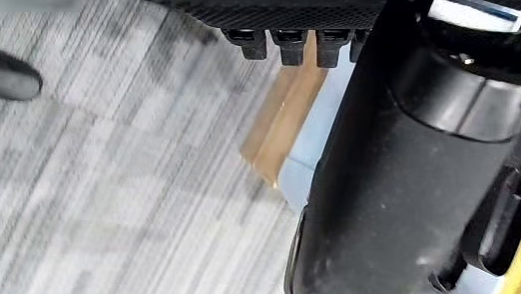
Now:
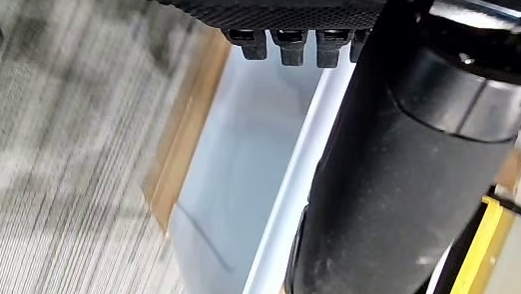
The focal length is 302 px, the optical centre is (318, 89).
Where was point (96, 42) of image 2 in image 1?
hidden
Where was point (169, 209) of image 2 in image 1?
[278, 163]
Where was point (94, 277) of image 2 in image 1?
[188, 228]
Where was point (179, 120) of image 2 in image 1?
[285, 90]
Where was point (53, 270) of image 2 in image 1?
[160, 214]
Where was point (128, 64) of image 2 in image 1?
hidden
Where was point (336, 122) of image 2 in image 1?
on the gripper
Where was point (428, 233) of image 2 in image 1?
on the gripper
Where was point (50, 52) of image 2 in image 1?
hidden
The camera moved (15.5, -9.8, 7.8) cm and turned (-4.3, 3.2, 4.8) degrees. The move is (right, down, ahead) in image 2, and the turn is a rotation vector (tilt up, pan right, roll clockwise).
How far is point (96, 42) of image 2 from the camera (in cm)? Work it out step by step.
Same point in image 1: hidden, so can't triangulate
Depth ≈ 51.9 cm
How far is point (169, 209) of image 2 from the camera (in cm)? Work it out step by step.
Same point in image 1: (278, 163)
Lens distortion: small
Corrected for the turn = (278, 163) rotated by (4.3, -3.2, -4.8) degrees = (267, 144)
Parallax in x = 267 - 169 = 98 px
Pixels from centre = 267 - 318 = -51 px
Depth = (focal length × move right - pixels from centre × move ahead) / parallax = (302 × 15.5 - (-51) × 7.8) / 98 = (4681 - (-397.8)) / 98 = 5078.8 / 98 = 51.8 cm
